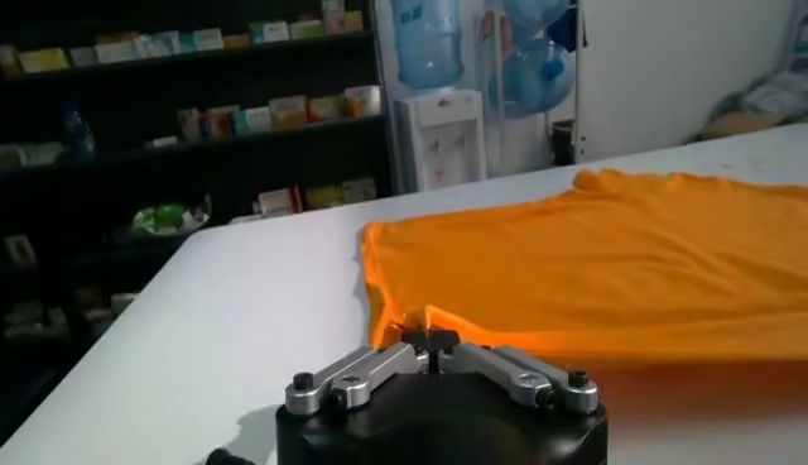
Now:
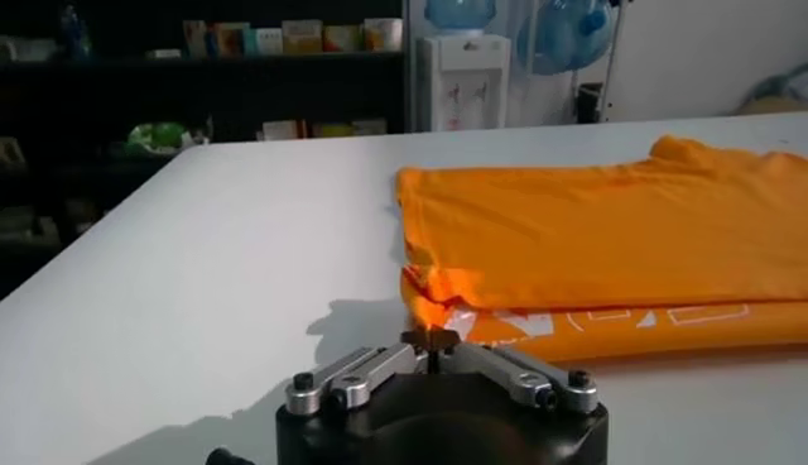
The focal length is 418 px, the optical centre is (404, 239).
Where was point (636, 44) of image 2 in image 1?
[599, 81]
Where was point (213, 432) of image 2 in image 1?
out of view
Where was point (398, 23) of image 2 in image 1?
[376, 89]
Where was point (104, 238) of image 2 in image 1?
[125, 329]
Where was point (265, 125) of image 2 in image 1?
[261, 196]
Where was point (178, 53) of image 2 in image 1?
[175, 140]
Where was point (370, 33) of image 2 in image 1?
[351, 101]
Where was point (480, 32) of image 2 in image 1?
[452, 88]
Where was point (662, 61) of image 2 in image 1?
[625, 92]
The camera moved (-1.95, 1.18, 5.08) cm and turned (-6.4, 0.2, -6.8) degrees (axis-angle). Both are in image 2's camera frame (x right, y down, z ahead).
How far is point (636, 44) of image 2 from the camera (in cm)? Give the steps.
Same point in image 1: (599, 81)
Lens distortion: small
Without the rotation = (599, 81) rotated by (6.4, -0.2, 6.8) degrees = (627, 51)
Shift in x = 627 - 636 = -9 px, too small to triangulate
Estimated depth ≈ 187.0 cm
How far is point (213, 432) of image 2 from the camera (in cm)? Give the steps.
Same point in image 1: out of view, so can't triangulate
Estimated depth ≈ 20.1 cm
